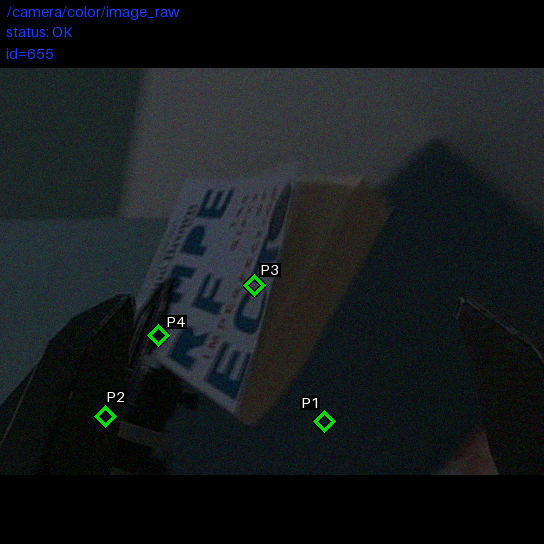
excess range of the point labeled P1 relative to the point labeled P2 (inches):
33.2
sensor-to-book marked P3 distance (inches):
12.9
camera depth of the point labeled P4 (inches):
15.1
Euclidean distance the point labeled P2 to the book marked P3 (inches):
9.4
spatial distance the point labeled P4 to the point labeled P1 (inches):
24.1
